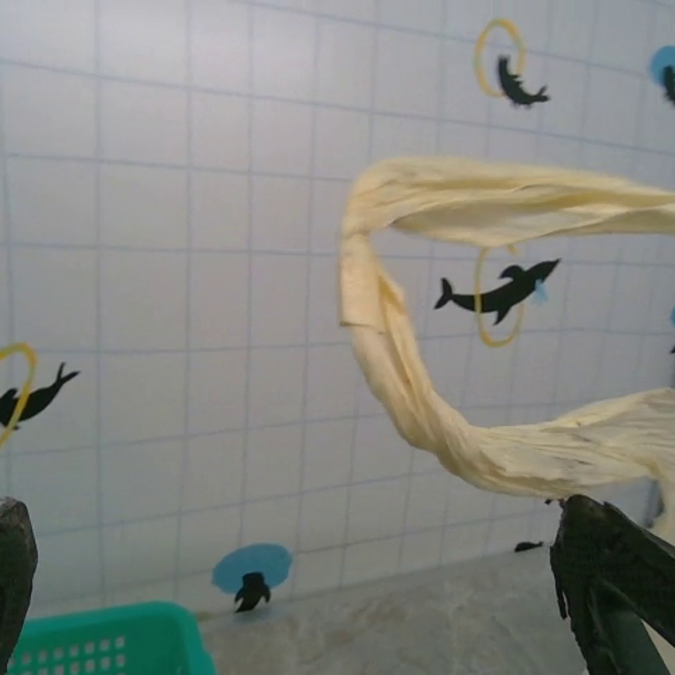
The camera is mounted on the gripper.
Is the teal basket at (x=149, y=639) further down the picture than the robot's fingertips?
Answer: yes
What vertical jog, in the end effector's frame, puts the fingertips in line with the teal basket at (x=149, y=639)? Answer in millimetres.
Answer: 315 millimeters down
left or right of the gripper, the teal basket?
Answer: left
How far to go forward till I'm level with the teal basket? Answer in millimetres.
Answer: approx. 191 millimeters
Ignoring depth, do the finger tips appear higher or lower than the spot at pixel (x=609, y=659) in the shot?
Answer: higher
